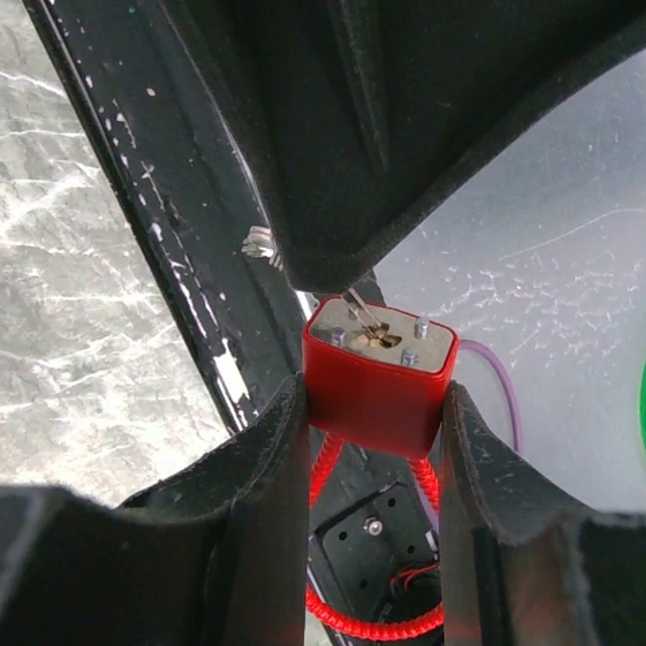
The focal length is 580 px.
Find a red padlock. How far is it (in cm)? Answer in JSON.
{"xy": [377, 376], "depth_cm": 12.3}
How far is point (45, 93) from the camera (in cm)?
29.3
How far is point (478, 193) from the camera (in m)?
0.436
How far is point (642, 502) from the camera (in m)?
0.550
